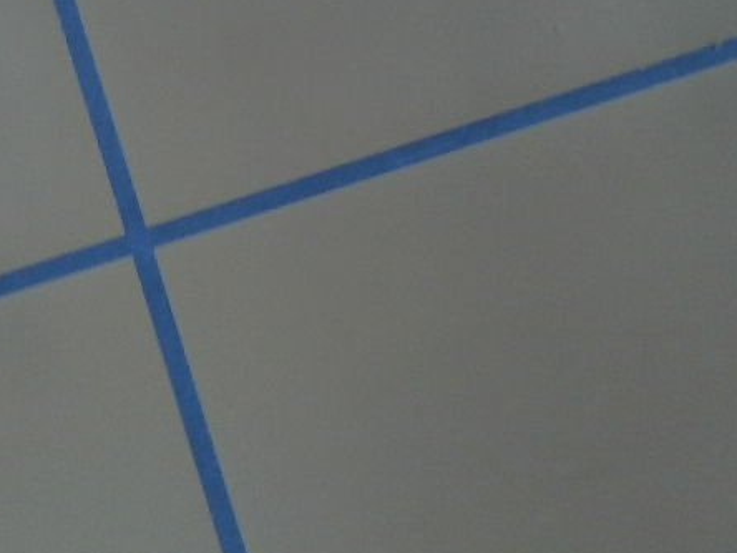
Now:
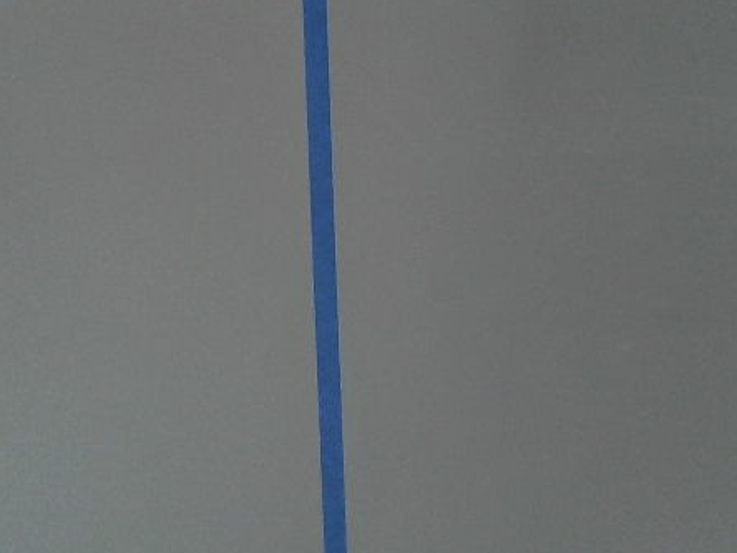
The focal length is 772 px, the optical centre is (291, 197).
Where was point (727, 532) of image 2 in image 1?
out of view
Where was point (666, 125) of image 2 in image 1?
[467, 353]
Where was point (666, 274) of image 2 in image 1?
[522, 501]
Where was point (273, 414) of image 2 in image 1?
out of view
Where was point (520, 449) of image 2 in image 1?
out of view
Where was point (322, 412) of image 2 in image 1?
out of view
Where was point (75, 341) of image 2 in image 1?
out of view
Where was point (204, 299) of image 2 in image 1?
out of view
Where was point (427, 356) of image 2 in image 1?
out of view
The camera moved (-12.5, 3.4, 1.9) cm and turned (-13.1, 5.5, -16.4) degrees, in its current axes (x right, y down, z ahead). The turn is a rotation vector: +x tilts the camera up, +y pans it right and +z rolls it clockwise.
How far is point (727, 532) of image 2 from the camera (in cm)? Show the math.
Same point in image 1: out of view, so can't triangulate
Depth ≈ 34.0 cm
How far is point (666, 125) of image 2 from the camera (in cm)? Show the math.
Same point in image 1: (467, 353)
Lens distortion: small
Corrected for the turn = (467, 353) rotated by (13.1, -5.5, 16.4) degrees = (363, 207)
Shift in x = 363 - 666 = -303 px
Pixels from centre = 363 - 291 = 72 px
Depth = (focal length * move right - pixels from centre * move ahead) / shift = (772 * (-12.5) - 72 * 1.9) / (-303) = (-9650 - 136.8) / (-303) = -9786.8 / (-303) = 32.3 cm
